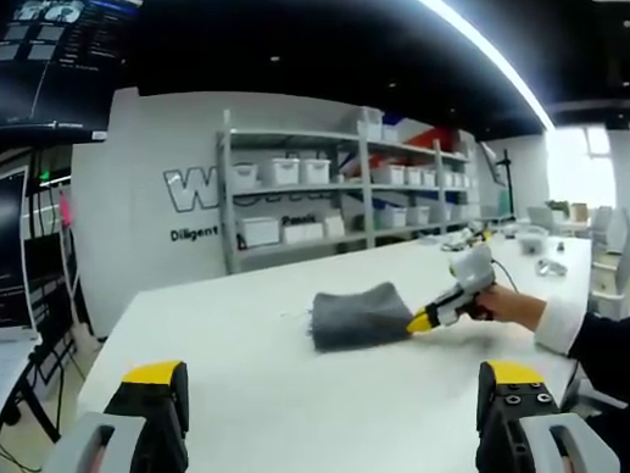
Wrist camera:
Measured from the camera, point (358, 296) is 0.553 m away.
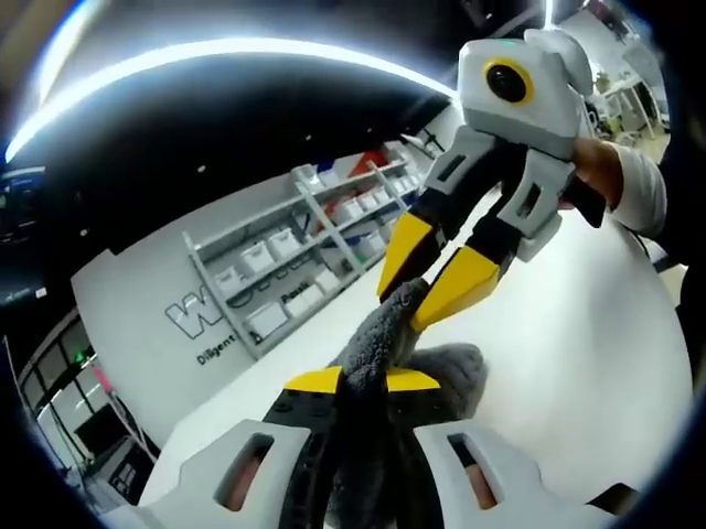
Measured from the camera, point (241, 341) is 2.330 m away.
